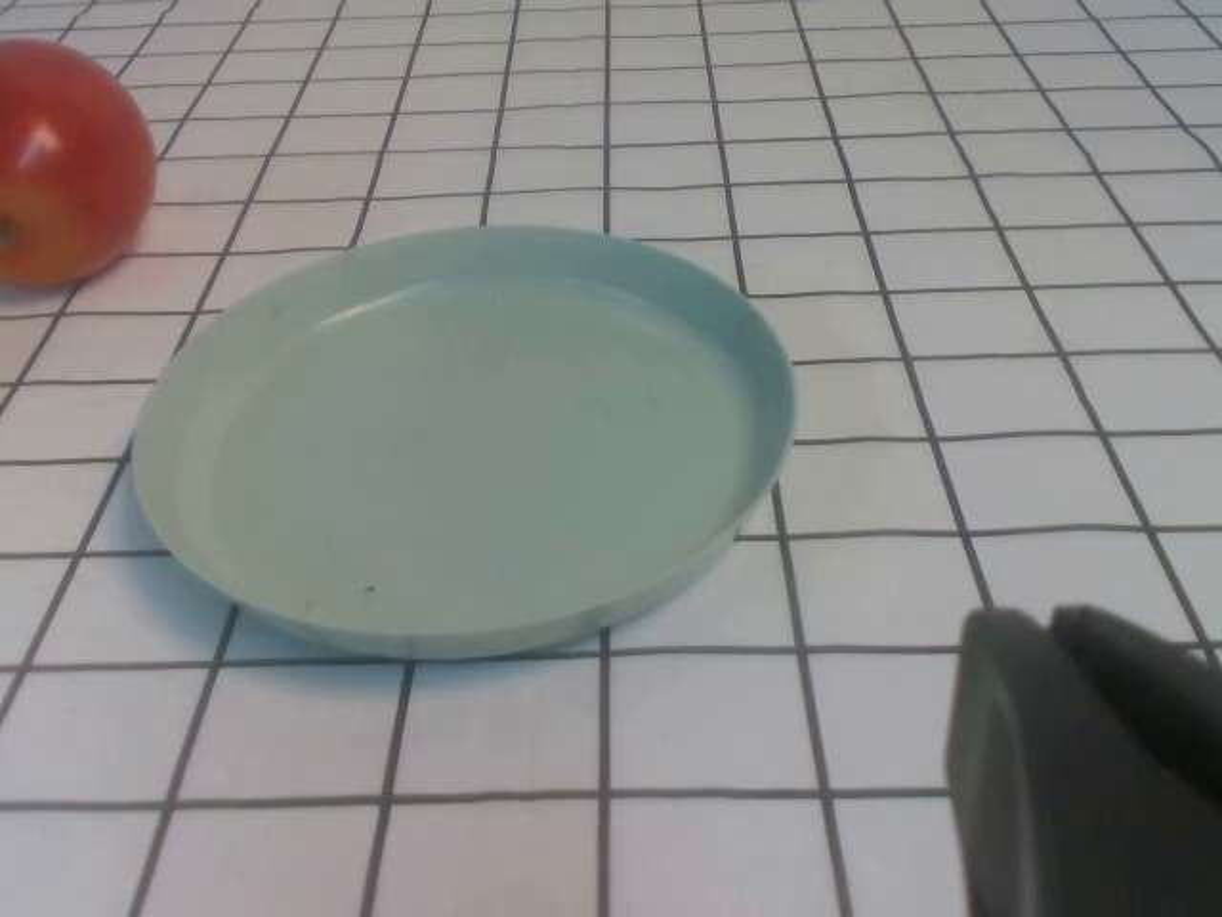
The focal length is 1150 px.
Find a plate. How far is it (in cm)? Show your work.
Position in the image: (464, 440)
Edges: (134, 443), (789, 443)
Apparent span = 789 - 134 = 655 px
Actual span ≈ 18.7 cm
Depth = focal length · actual span / apparent span = 1150 · 18.7 / 655 = 32.8 cm
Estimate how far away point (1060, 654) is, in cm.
10.4
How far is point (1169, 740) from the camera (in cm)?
8.9
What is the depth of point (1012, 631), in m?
0.110
